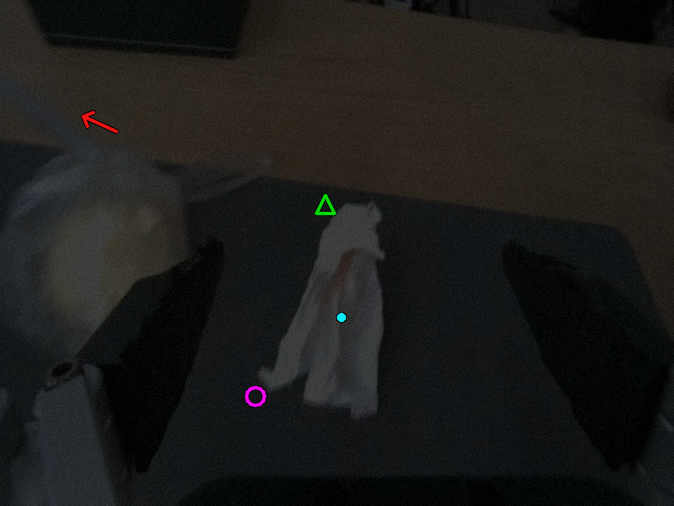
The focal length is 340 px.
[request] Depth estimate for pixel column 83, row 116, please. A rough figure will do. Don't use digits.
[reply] Thirty-two centimetres
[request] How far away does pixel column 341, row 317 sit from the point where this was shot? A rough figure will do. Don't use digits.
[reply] Twenty-two centimetres
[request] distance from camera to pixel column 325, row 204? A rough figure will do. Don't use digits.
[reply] Twenty-eight centimetres
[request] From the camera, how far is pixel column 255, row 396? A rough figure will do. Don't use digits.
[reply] Twenty-one centimetres
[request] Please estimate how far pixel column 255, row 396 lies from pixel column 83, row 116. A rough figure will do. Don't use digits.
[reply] Twenty-seven centimetres
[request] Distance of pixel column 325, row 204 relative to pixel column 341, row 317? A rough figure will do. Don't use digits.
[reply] Nine centimetres
